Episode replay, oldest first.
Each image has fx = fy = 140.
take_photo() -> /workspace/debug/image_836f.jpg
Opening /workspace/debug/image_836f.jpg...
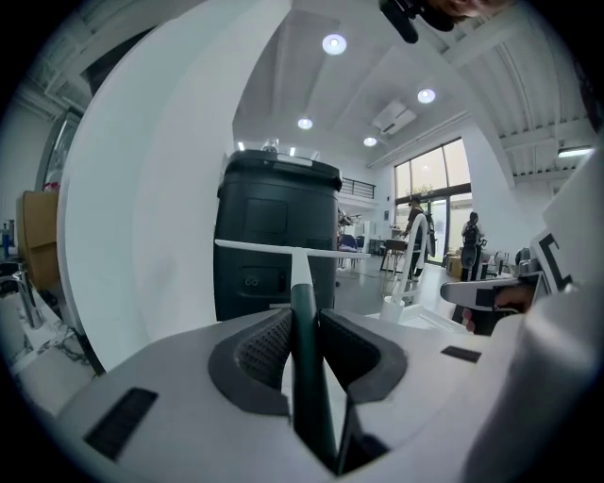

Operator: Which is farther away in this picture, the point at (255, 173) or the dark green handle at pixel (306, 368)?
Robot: The point at (255, 173)
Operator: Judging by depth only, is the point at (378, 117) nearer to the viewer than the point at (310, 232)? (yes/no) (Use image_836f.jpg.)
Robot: No
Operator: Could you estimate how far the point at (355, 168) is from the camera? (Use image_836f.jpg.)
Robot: Around 218.2 inches
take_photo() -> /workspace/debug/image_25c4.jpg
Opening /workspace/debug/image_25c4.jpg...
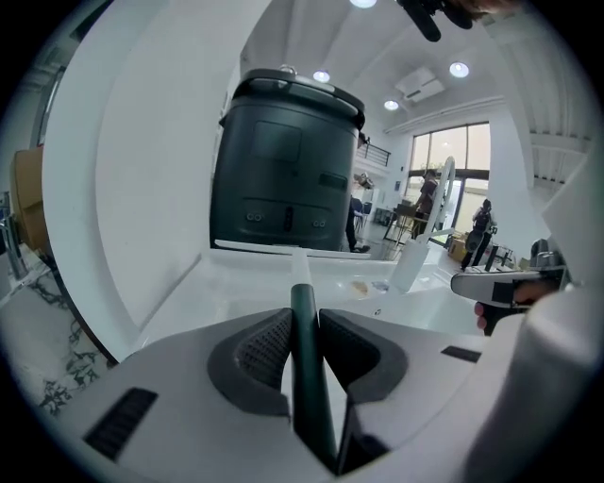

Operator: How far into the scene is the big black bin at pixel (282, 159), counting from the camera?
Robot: Around 16.2 inches
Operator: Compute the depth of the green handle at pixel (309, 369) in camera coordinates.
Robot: Around 3.1 inches
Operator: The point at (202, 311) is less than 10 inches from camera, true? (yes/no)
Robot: Yes
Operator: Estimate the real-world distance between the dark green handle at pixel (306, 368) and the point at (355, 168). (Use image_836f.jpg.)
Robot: Around 263.9 inches
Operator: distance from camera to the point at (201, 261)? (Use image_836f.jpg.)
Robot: Around 10.2 inches
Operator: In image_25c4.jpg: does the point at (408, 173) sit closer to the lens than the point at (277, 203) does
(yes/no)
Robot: No
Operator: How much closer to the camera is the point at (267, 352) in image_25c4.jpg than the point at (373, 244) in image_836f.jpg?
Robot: 208.1 inches
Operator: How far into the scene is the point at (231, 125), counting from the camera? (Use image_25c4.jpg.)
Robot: Around 14.1 inches
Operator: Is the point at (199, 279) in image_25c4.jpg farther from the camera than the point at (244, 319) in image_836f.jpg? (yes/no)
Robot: Yes
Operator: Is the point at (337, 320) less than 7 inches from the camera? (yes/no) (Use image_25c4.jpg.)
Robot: Yes
